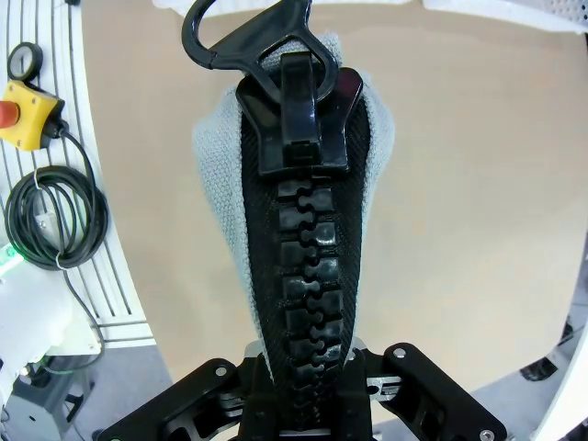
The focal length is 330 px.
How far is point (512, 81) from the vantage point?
0.926ft

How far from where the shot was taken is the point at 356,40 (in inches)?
10.13

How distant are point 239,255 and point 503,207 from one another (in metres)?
0.350

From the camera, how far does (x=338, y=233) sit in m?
0.077

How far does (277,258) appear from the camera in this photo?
0.251 ft

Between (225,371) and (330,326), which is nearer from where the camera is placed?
(330,326)

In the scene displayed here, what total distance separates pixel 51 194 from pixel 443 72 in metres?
0.479

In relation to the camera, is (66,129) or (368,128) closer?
(368,128)

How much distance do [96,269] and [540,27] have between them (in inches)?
26.33

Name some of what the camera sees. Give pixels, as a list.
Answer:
- red stop button (10, 112)

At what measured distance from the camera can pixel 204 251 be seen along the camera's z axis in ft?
0.980

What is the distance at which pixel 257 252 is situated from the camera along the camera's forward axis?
7.9 cm

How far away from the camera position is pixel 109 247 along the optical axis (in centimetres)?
41.6

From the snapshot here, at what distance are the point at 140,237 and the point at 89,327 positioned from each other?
272mm

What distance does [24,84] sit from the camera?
31.8 centimetres

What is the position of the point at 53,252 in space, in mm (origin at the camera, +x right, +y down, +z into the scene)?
(-337, 35, 382)

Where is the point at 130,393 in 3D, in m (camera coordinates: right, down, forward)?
(-0.808, 0.824, 1.370)

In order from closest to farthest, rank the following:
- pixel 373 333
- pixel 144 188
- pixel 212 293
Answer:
pixel 144 188 < pixel 212 293 < pixel 373 333
